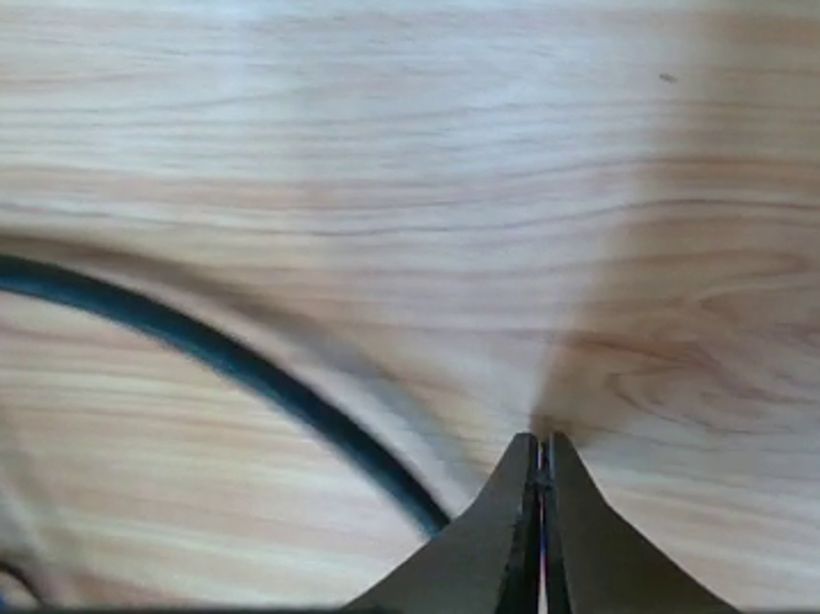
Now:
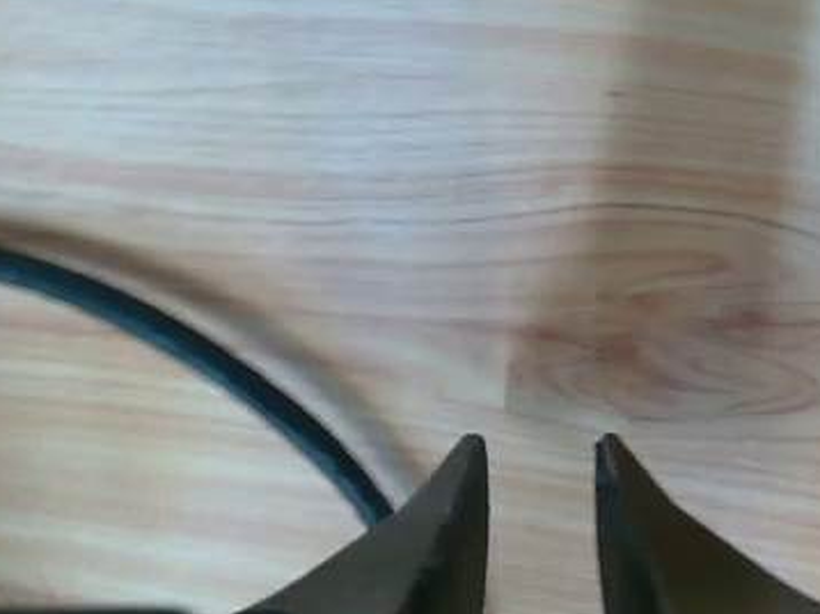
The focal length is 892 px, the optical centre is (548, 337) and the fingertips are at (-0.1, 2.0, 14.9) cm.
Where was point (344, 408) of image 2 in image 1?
[409, 421]
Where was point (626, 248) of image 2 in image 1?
[693, 249]
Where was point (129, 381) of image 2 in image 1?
[198, 395]
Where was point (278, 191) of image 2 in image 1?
[317, 201]
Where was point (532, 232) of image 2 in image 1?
[586, 234]
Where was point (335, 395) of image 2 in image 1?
[398, 407]
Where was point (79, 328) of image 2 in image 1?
[143, 346]
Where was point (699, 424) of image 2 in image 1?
[790, 438]
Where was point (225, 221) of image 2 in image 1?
[268, 234]
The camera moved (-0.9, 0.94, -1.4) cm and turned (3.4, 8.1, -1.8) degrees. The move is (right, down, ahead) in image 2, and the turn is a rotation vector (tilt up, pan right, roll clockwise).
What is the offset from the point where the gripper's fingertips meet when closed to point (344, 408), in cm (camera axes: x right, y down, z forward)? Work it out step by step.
Same point in image 1: (409, 421)
Lens distortion: small
Without the rotation = (409, 421) rotated by (-3.4, -8.1, 1.8) degrees = (271, 472)
Shift in x = 271 − 344 = -73 px
Pixels from centre = 271 − 548 = -277 px
Depth = (focal length × move right − pixels from centre × move ahead) ÷ shift = (892 × (-0.9) − (-277) × (-1.4)) ÷ (-73) = (-802.8 − 387.8) ÷ (-73) = -1190.6 ÷ (-73) = 16.3 cm
Right of the camera = (x − centre x) × depth ÷ focal length = (344 − 548) × 16.3 ÷ 892 = -3.7 cm
Down from the camera = (y − centre y) × depth ÷ focal length = (408 − 337) × 16.3 ÷ 892 = 1.3 cm
Offset = (right, down, depth) − fingertips = (-3.7, 1.3, 16.3) − (-0.1, 2.0, 14.9) = (-3.6, -0.7, 1.4) cm
Between the fingers? maybe
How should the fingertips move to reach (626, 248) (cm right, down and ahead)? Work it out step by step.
Same point in image 1: (693, 249)
Lens distortion: small
Without the rotation = (693, 249) rotated by (-3.4, -8.1, 1.8) degrees = (567, 306)
Shift in x = 567 − 626 = -59 px
Pixels from centre = 567 − 548 = 19 px
Depth = (focal length × move right − pixels from centre × move ahead) ÷ shift = (892 × (-0.9) − 19 × (-1.4)) ÷ (-59) = (-802.8 − (-26.6)) ÷ (-59) = -776.2 ÷ (-59) = 13.2 cm
Right of the camera = (x − centre x) × depth ÷ focal length = (626 − 548) × 13.2 ÷ 892 = 1.2 cm
Down from the camera = (y − centre y) × depth ÷ focal length = (248 − 337) × 13.2 ÷ 892 = -1.3 cm
Offset = (right, down, depth) − fingertips = (1.2, -1.3, 13.2) − (-0.1, 2.0, 14.9) = (1.3, -3.3, -1.7) cm
Between the fingers? no
